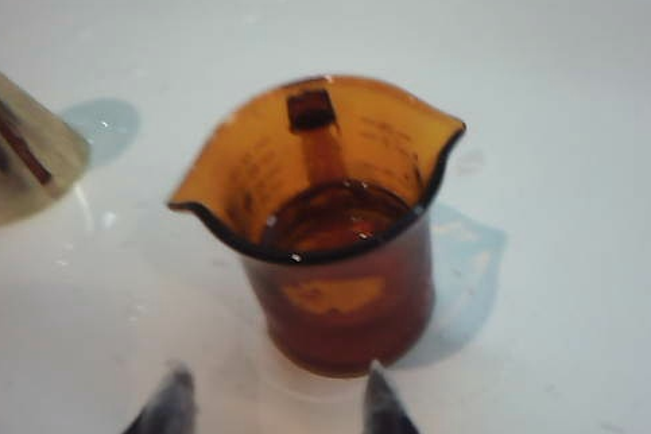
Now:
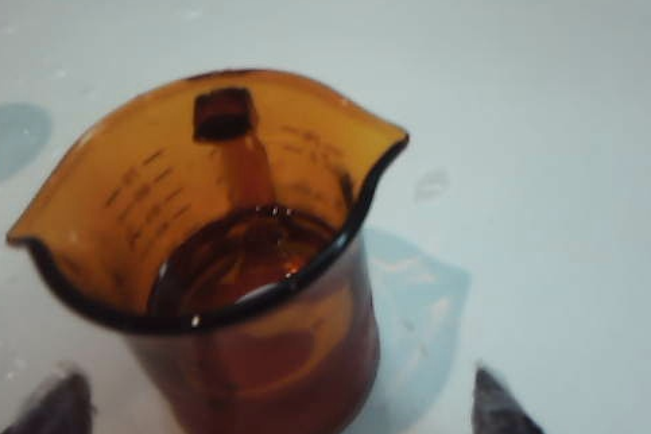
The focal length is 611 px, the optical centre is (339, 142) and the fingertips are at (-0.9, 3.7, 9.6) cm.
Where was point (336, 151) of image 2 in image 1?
[406, 137]
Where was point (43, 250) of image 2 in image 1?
[203, 209]
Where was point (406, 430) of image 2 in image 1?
[459, 350]
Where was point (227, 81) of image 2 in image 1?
[313, 85]
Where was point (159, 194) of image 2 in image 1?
[265, 171]
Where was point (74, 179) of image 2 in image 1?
[208, 161]
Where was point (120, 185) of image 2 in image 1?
[239, 164]
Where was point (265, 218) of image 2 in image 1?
[341, 190]
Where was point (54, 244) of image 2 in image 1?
[206, 205]
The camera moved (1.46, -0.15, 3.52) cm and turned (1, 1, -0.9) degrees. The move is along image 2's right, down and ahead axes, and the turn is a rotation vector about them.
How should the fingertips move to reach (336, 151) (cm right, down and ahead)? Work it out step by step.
Same point in image 1: (406, 137)
Lens distortion: small
Corrected for the turn = (406, 137) rotated by (-1, -1, 0.9) degrees = (395, 149)
Disparity in x = 395 - 336 = 59 px
Pixels from centre = 395 - 339 = 56 px
Depth = (focal length · move right - pixels from centre · move ahead) / disparity = (611 · 1.46 - 56 · 3.52) / 59 = (892.06 - 197.12) / 59 = 694.94 / 59 = 11.8 cm
Right of the camera = (x - centre x) · depth / focal length = (336 - 339) · 11.8 / 611 = -0.1 cm
Down from the camera = (y - centre y) · depth / focal length = (151 - 142) · 11.8 / 611 = 0.2 cm
From the fingertips = (right, down, depth) - fingertips = (-0.1, 0.2, 11.8) - (-0.9, 3.7, 9.6) = (0.8, -3.5, 2.2) cm
Between the fingers? no
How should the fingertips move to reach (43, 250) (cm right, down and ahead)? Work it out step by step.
Same point in image 1: (203, 209)
Lens distortion: small
Corrected for the turn = (203, 209) rotated by (-1, -1, 0.9) degrees = (190, 218)
Disparity in x = 190 - 43 = 147 px
Pixels from centre = 190 - 339 = -149 px
Depth = (focal length · move right - pixels from centre · move ahead) / disparity = (611 · 1.46 - (-149) · 3.52) / 147 = (892.06 - (-524.48)) / 147 = 1416.54 / 147 = 9.6 cm
Right of the camera = (x - centre x) · depth / focal length = (43 - 339) · 9.6 / 611 = -4.7 cm
Down from the camera = (y - centre y) · depth / focal length = (250 - 142) · 9.6 / 611 = 1.7 cm
From the fingertips = (right, down, depth) - fingertips = (-4.7, 1.7, 9.6) - (-0.9, 3.7, 9.6) = (-3.8, -2.0, 0.0) cm
Between the fingers? maybe
